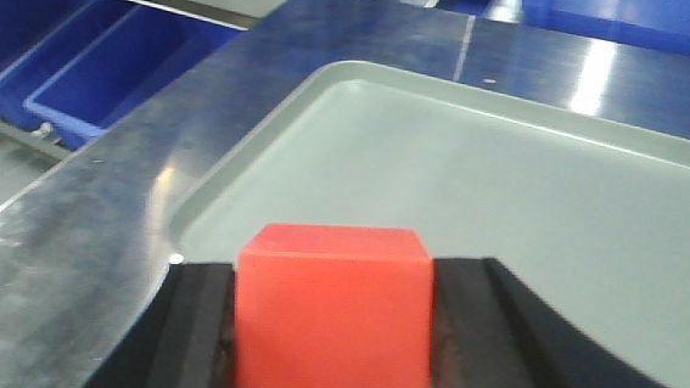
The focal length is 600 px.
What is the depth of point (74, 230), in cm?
40.9
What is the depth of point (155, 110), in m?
0.51
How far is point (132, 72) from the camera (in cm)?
129.7
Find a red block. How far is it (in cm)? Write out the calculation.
Location: (334, 305)
Edge pixels: (233, 333), (431, 341)
Size in pixels = √((431 - 233)² + (341 - 333)²) = 198 px
True size ≈ 3.3 cm
Depth = focal length · true size / size in pixels = 600 · 3.3 / 198 = 10.0 cm
